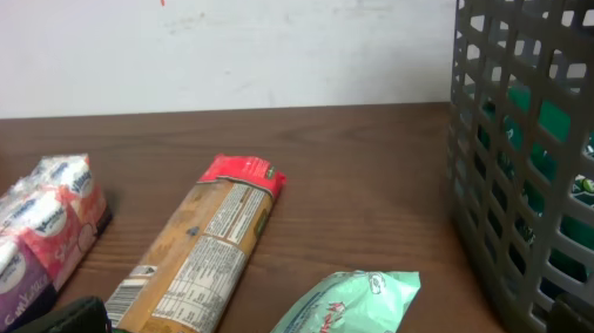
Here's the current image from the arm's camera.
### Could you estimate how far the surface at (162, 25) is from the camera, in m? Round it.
That's 0.56m.

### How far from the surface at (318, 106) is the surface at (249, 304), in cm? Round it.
They're about 39cm apart.

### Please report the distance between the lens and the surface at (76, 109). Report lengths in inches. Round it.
Roughly 25in.

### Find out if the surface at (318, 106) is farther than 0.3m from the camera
yes

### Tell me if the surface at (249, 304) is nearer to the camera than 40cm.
yes

